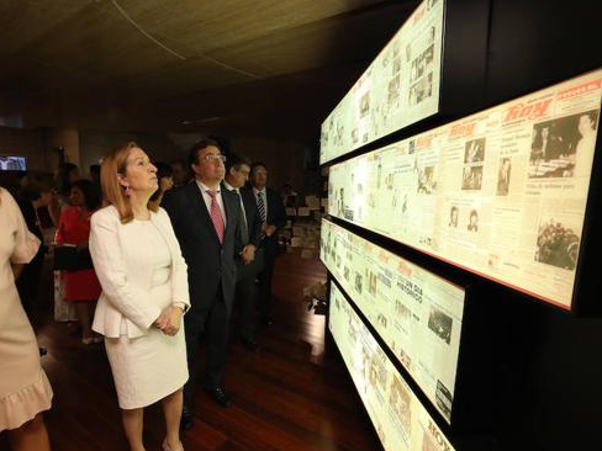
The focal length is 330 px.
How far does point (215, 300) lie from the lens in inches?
83.0

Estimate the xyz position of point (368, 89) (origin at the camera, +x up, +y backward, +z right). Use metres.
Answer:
(0.72, -1.75, 0.35)

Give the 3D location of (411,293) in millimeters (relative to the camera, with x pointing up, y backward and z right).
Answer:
(-252, -1239, 401)

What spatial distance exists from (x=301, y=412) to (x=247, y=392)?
1.44ft

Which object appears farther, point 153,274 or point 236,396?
point 236,396

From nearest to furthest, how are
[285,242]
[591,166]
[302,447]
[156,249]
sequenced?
[591,166]
[156,249]
[302,447]
[285,242]

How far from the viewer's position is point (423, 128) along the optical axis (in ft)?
4.50

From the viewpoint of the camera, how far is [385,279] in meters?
1.49

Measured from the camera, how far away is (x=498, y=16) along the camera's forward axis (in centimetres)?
97

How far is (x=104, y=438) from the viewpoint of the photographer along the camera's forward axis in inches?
73.9

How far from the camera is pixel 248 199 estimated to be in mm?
2728

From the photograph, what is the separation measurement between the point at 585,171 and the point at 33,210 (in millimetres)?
3423

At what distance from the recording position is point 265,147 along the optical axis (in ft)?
32.5

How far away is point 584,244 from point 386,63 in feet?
3.88

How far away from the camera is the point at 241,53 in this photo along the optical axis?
9.07 ft

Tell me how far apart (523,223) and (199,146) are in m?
1.80

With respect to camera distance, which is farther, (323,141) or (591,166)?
(323,141)

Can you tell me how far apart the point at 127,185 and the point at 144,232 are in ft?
0.78

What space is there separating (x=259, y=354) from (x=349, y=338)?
45.9 inches

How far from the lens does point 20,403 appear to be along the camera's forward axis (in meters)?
1.21

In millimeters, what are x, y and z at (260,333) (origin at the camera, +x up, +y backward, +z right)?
(-1122, -3366, -427)

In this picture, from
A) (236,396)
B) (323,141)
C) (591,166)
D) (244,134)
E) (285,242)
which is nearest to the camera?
(591,166)

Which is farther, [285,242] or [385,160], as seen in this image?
[285,242]
